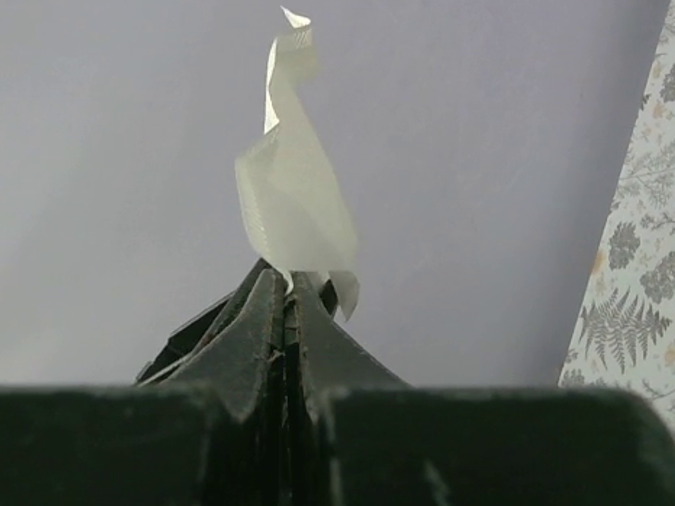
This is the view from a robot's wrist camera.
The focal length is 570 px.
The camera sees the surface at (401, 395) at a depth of 3.6 centimeters.
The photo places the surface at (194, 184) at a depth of 75.7 centimeters.
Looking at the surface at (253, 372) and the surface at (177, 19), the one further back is the surface at (177, 19).
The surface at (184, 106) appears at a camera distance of 74.3 centimeters.
